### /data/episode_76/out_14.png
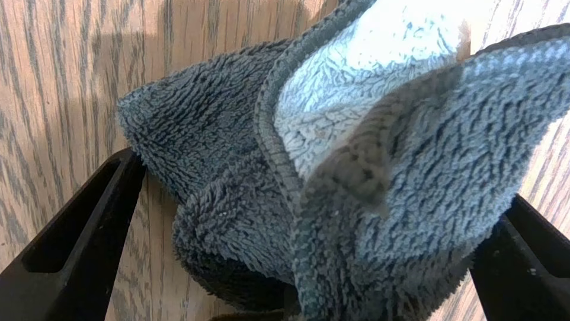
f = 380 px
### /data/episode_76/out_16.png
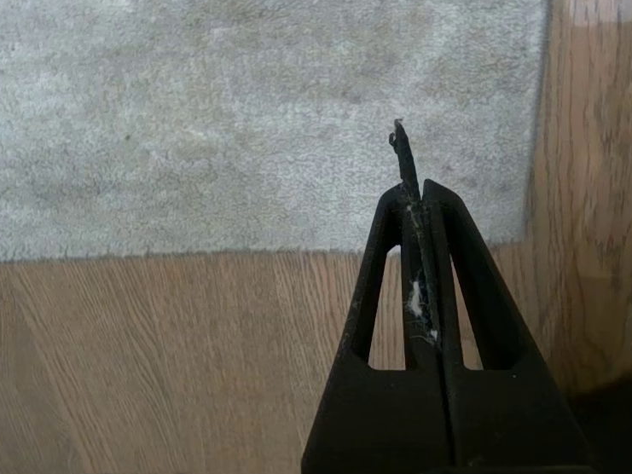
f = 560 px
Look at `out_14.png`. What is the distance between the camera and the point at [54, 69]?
0.098 m
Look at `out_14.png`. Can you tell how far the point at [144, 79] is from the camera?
0.102 m
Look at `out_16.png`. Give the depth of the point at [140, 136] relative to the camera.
0.471 m
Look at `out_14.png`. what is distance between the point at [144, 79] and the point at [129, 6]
0.018 m
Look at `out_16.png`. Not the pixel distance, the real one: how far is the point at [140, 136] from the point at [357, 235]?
0.197 m
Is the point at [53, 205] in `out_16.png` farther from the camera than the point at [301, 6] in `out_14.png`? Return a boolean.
true
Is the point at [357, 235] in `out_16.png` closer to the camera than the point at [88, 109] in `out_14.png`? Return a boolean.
false
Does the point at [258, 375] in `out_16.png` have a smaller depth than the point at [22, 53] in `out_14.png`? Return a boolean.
false
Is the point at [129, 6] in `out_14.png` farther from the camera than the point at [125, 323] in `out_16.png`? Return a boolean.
false
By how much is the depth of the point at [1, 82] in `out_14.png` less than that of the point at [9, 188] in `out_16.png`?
0.413 m
